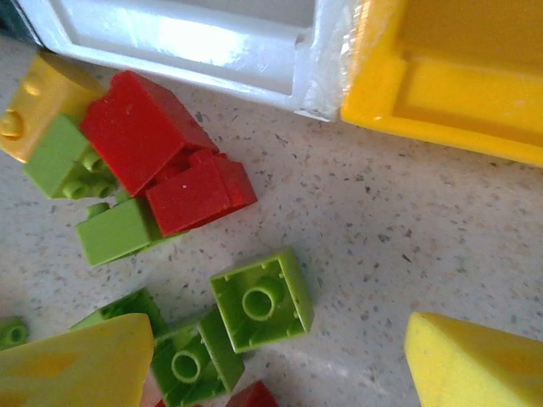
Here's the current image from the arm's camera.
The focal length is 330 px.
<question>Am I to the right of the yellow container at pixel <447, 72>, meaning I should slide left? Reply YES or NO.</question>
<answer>NO</answer>
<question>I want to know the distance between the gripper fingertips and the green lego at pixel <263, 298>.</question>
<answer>4.2cm</answer>
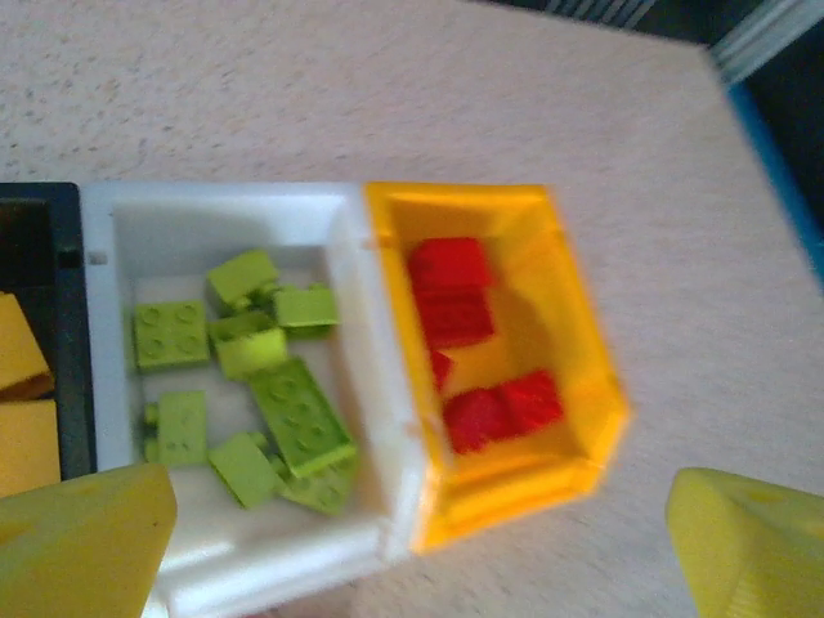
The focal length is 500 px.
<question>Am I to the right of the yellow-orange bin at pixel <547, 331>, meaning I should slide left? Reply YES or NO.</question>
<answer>NO</answer>
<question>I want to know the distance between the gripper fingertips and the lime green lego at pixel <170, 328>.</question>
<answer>19.7cm</answer>
